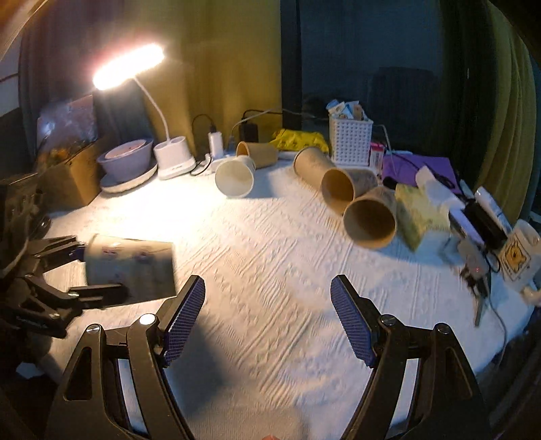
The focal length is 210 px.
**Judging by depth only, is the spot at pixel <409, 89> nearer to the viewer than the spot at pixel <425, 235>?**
no

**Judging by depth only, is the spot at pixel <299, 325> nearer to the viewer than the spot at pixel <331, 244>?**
yes

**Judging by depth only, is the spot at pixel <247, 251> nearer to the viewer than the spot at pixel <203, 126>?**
yes

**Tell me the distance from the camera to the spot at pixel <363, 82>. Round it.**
Judging by eye, the spot at pixel <363, 82> is 53 cm from the camera.

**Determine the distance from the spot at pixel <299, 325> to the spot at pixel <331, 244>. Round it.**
Going straight from the spot at pixel <299, 325> to the spot at pixel <331, 244> covers 12 cm.

